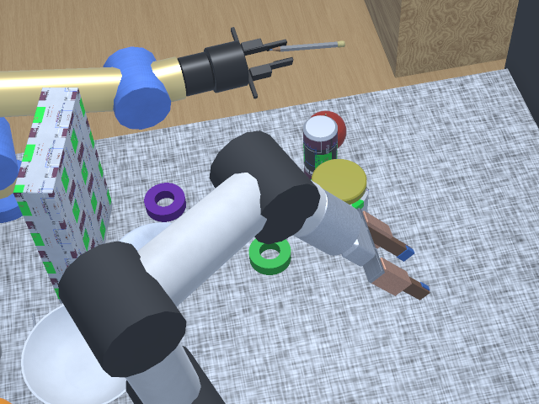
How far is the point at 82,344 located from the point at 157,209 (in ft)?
0.818

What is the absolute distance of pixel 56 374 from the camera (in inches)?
51.23

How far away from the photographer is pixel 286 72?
274.1 cm

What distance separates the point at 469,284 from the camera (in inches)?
53.84

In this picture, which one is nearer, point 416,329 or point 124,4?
point 416,329

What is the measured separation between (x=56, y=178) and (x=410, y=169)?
1.980ft

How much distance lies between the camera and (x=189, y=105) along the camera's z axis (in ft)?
8.780

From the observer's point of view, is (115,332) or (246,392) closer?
(115,332)

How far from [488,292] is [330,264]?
0.238m

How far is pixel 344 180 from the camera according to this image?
135.5 centimetres

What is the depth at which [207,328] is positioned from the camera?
1342 mm

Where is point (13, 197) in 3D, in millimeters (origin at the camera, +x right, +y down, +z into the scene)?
(-409, -7, 1466)

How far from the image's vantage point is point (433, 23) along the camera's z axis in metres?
2.563

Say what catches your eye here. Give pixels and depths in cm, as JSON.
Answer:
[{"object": "box", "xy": [62, 183], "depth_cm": 121.1}, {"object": "can", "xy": [319, 142], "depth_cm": 138.6}]

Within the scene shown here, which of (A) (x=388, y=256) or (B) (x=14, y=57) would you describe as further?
(B) (x=14, y=57)

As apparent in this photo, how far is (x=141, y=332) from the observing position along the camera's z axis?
0.857m

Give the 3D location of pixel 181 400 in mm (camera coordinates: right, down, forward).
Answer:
(-98, 221, 1026)

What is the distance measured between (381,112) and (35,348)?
0.702 m
